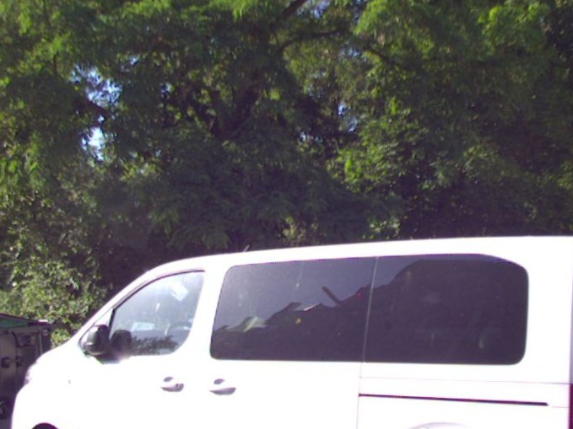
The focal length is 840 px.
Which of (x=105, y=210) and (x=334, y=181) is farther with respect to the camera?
(x=334, y=181)

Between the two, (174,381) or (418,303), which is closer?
(418,303)

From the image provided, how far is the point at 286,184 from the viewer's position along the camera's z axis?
1314 cm

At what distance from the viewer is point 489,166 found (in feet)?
56.5

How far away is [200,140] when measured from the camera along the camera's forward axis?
523 inches

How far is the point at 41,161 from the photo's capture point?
12396 mm

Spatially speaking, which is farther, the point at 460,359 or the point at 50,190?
the point at 50,190

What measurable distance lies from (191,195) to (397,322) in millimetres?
8398

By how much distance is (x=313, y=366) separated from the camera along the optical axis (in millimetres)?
4279

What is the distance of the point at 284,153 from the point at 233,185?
3.13 feet

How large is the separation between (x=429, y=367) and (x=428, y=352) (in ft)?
0.23

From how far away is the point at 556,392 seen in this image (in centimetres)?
340

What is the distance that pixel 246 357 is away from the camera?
459 cm

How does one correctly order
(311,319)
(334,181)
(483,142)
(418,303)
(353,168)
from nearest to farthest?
1. (418,303)
2. (311,319)
3. (334,181)
4. (483,142)
5. (353,168)

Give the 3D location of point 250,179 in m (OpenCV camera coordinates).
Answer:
(-0.54, -0.50, 12.69)

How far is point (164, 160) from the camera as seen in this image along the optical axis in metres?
14.8

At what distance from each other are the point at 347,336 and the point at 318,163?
11.9 m

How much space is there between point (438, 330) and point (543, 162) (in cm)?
1640

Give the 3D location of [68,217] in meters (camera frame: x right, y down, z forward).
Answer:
(-3.68, 0.07, 14.33)

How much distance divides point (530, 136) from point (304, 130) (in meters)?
7.38

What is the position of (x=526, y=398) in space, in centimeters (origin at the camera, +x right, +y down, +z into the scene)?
(102, 76, 353)

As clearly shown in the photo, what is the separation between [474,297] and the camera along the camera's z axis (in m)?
3.81

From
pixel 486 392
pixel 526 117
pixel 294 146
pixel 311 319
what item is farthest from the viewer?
pixel 526 117
